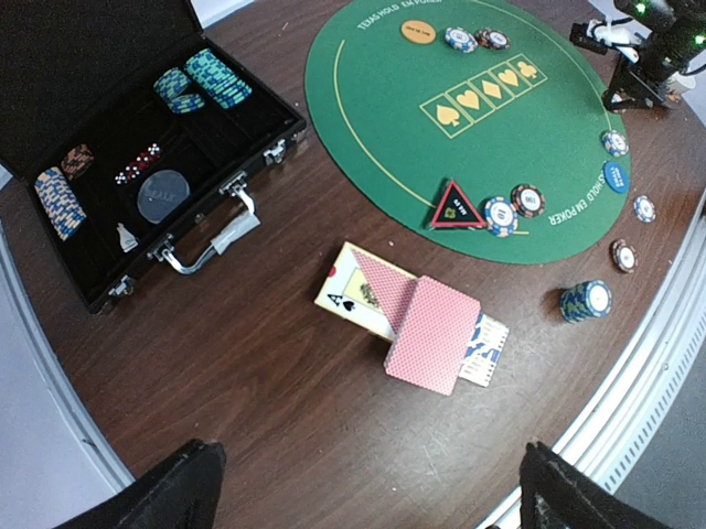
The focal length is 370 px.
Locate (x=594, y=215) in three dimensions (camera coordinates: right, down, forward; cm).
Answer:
(29.8, -7.7, 41.0)

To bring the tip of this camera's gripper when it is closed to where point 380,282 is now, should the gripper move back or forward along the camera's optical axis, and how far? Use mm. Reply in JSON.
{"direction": "forward", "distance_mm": 249}

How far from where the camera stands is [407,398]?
34.2 cm

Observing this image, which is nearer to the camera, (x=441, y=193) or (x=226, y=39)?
(x=441, y=193)

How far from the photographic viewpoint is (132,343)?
324mm

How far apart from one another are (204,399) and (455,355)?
24.0 cm

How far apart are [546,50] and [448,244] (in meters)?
0.40

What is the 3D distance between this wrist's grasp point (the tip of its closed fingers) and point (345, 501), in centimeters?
27.7

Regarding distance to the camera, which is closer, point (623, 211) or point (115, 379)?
point (115, 379)

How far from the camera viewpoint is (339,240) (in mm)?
369

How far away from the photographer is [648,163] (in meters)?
0.45

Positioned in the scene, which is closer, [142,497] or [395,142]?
[142,497]

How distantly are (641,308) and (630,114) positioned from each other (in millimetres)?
333

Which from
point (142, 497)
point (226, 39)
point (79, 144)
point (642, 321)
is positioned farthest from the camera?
point (226, 39)

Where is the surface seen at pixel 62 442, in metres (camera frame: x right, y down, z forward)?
(-0.363, 0.202, 0.316)

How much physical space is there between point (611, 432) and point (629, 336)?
0.400ft

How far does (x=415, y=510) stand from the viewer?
31.8 centimetres

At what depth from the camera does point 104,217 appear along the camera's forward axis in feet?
1.09

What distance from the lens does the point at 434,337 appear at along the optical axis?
322mm

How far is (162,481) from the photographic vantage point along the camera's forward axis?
6.8 cm

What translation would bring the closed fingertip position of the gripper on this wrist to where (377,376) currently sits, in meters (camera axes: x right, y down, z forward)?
(0.014, 0.043, 0.251)

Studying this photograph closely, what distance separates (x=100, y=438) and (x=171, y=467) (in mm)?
365

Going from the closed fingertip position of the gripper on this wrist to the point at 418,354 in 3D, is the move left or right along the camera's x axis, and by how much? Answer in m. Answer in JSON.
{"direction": "right", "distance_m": 0.048}

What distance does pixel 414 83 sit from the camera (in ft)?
1.38

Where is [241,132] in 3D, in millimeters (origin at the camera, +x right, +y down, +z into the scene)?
(-129, -152, 361)

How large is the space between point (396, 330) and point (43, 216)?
0.40 metres

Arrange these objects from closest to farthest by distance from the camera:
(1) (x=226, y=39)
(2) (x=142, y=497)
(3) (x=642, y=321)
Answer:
(2) (x=142, y=497) < (3) (x=642, y=321) < (1) (x=226, y=39)
